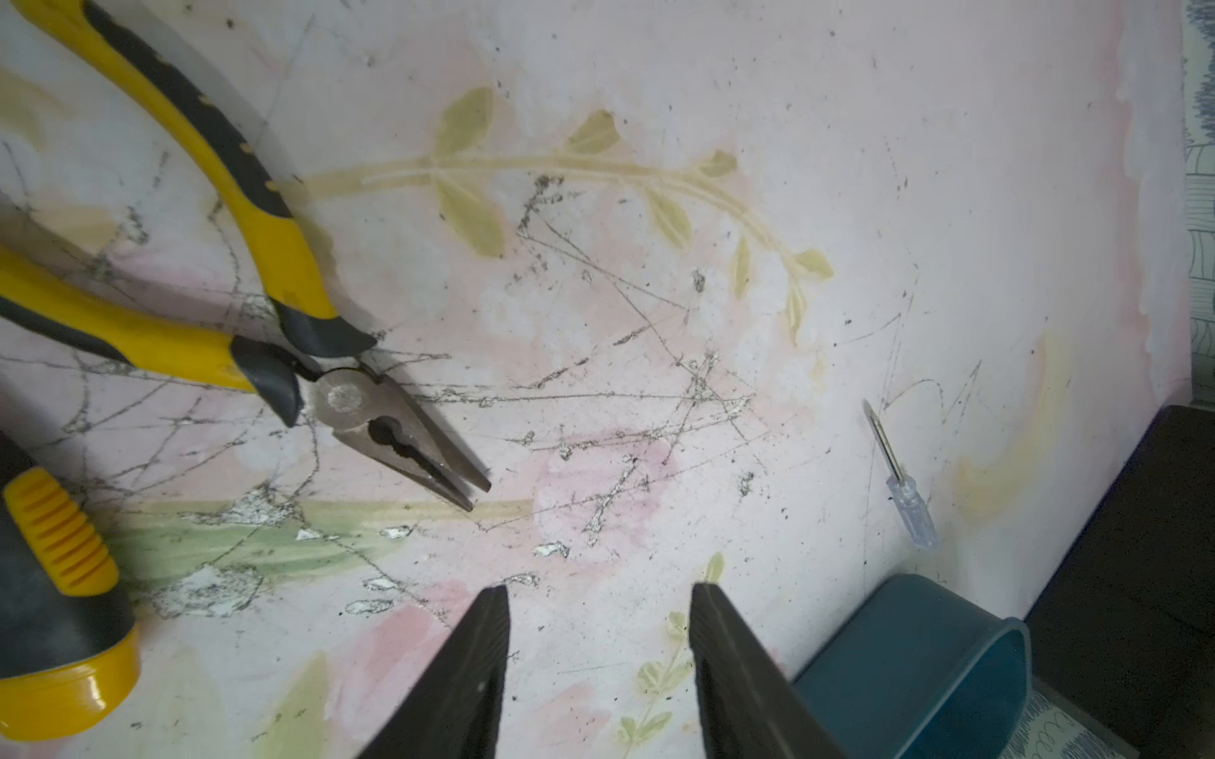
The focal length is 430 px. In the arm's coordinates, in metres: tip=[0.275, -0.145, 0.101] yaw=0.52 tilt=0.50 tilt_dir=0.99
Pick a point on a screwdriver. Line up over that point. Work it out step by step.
Screwdriver: pixel (913, 510)
Where the gripper would land: (506, 454)
Gap right in the image ≈ 0.286 m
Gap up in the image ≈ -0.094 m
Image right, in the arm's axes = (cos(yaw), sin(yaw)) = (cos(0.52), sin(0.52)) = (0.868, 0.497)
Image up, in the arm's axes = (-sin(yaw), cos(yaw)) = (-0.497, 0.868)
Move = gap right * image right + gap up * image up = 0.286 * (0.868, 0.497) + (-0.094) * (-0.497, 0.868) = (0.295, 0.061) m
Target = tip + move = (0.275, -0.145) + (0.295, 0.061) = (0.570, -0.084) m
Length of the move = sqrt(0.295^2 + 0.061^2) = 0.301 m
Lined up before moving (within 0.02 m)? 0.301 >= 0.02, so no
